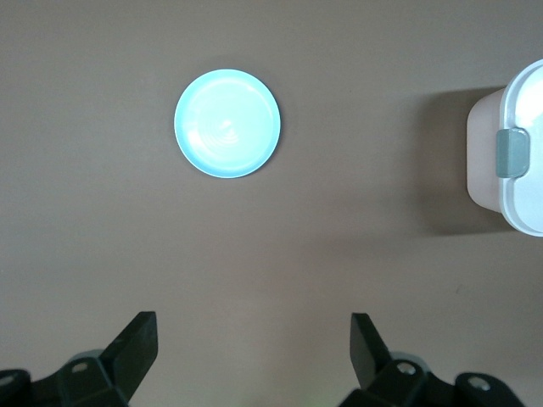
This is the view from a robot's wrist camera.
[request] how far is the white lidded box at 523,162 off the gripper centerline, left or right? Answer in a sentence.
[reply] That's 34.0 cm right.
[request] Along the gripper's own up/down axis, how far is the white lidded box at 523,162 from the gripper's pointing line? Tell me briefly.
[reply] A correction of 9.8 cm up.
